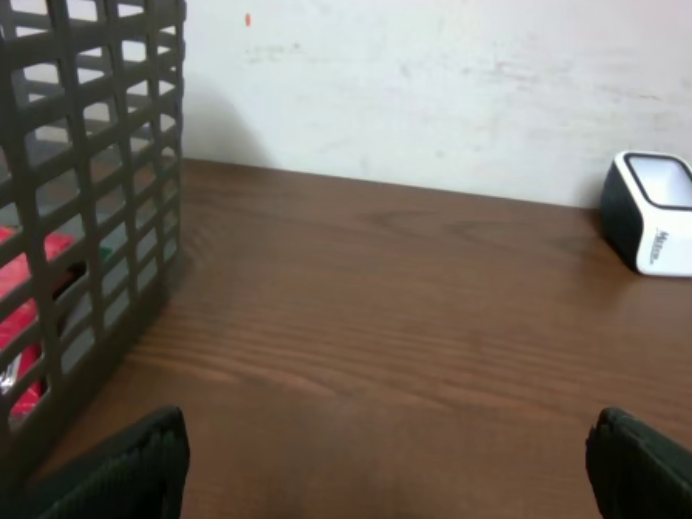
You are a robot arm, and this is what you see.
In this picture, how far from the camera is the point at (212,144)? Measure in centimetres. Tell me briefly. The point at (212,144) lies at roughly 62.7 centimetres from the camera.
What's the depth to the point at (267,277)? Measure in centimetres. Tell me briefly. The z-distance from the camera to the point at (267,277) is 42.9 centimetres.
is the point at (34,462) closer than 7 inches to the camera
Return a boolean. False
